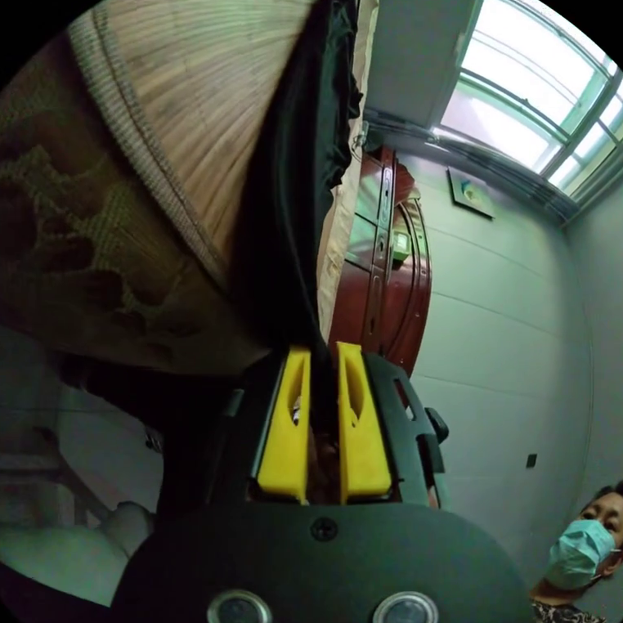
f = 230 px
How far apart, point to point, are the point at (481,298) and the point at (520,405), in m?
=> 0.94
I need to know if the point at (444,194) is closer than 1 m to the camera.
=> no
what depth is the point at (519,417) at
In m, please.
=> 1.22
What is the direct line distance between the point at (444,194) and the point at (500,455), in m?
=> 2.41
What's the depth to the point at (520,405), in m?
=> 1.25
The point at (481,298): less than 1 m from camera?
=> no
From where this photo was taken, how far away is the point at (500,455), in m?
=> 1.12
